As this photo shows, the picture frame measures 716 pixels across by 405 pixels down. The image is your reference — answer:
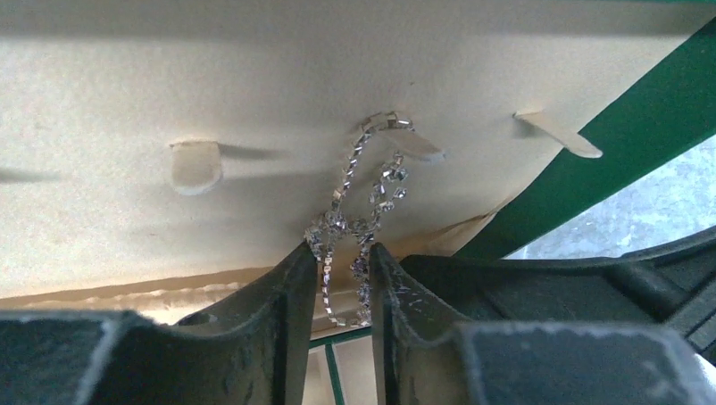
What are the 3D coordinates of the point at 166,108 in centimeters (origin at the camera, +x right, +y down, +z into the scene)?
(-3.8, -1.8, 7.5)

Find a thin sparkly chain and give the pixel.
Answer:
(379,192)

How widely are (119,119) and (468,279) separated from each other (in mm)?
122

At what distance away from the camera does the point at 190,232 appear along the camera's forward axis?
120 millimetres

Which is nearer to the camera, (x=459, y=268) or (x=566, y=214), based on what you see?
(x=566, y=214)

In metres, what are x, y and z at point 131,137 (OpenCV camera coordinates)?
(-0.047, -0.013, 0.079)

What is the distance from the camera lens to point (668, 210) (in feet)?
1.116

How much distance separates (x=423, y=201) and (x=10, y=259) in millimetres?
124

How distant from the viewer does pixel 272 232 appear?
13.5 cm

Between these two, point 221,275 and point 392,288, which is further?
point 221,275

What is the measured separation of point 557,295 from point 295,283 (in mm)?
90

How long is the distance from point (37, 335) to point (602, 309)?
141 mm

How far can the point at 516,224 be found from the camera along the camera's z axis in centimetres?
14.8

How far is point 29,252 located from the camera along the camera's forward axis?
0.341 feet

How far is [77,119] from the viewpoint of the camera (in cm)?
7.1

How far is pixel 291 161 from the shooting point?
0.102 meters

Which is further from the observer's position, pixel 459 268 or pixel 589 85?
pixel 459 268

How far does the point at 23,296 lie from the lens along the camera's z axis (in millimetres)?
123
